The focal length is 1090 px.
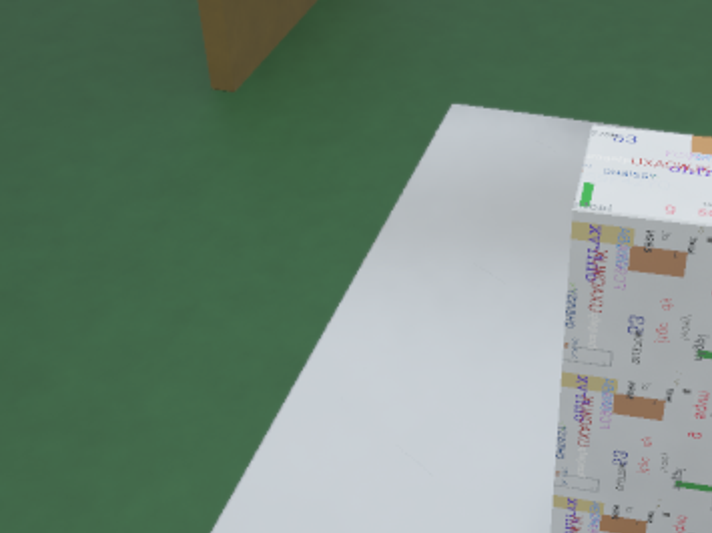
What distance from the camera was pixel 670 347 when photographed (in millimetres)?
408

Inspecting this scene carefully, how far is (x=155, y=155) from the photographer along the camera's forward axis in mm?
2142

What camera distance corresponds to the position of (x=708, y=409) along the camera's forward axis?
42.2cm

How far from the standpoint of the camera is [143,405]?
1.604m

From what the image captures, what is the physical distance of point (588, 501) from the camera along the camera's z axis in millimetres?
474

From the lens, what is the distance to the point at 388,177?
2.036 metres

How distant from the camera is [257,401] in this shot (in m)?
1.594

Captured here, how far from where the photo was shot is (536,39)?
2.454 m
